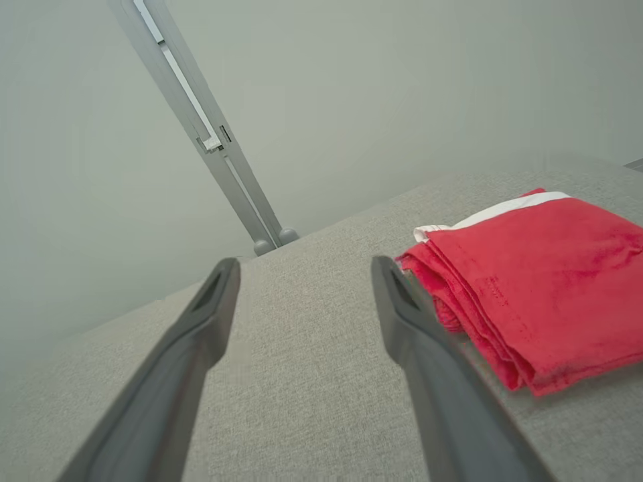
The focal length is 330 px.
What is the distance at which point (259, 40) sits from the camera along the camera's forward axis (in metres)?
0.57

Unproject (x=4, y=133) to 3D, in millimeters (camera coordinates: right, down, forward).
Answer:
(-598, -204, 557)

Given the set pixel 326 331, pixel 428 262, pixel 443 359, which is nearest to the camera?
pixel 443 359

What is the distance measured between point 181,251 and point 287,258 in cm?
42.2

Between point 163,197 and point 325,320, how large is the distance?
526mm

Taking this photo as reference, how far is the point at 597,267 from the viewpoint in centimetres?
24.5

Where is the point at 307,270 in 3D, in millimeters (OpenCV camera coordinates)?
(-17, 35, 391)

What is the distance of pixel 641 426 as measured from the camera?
18.3cm

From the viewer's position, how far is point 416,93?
67.4 centimetres

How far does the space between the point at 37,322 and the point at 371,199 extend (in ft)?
2.92

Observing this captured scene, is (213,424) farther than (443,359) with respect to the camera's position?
Yes

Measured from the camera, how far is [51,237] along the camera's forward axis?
0.67 m

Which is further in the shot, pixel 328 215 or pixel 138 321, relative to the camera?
pixel 328 215

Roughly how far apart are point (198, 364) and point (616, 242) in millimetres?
308

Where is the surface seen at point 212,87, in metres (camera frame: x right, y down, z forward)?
(-0.202, -0.287, 0.598)

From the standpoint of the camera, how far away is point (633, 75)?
0.73m

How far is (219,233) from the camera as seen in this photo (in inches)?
29.39

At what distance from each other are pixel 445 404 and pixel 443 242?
217mm

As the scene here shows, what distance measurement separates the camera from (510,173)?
421mm

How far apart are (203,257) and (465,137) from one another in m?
0.65

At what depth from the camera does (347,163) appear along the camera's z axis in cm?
72.3

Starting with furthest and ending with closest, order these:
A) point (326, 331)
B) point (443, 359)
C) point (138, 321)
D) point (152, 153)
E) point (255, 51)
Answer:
point (152, 153) → point (255, 51) → point (138, 321) → point (326, 331) → point (443, 359)

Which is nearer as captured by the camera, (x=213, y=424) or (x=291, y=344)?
(x=213, y=424)
